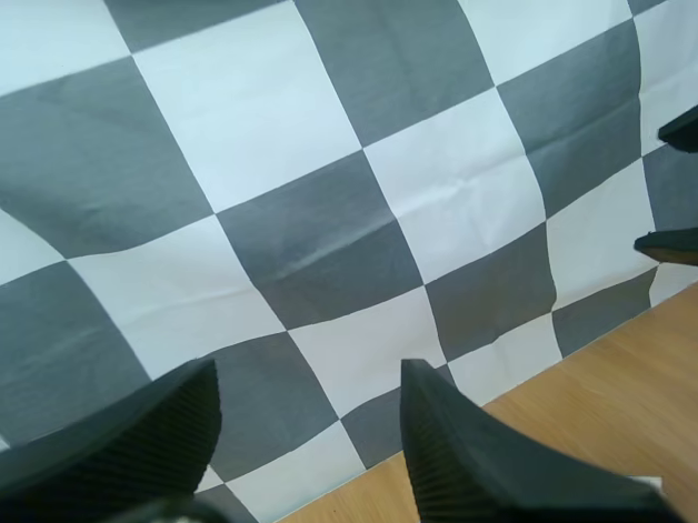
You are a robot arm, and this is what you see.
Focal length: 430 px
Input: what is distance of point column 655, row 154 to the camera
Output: That's 50.4 cm.
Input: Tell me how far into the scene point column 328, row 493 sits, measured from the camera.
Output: 55.8 cm, roughly.
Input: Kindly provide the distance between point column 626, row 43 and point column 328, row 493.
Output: 62.7 cm or so.
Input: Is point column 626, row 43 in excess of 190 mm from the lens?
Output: yes
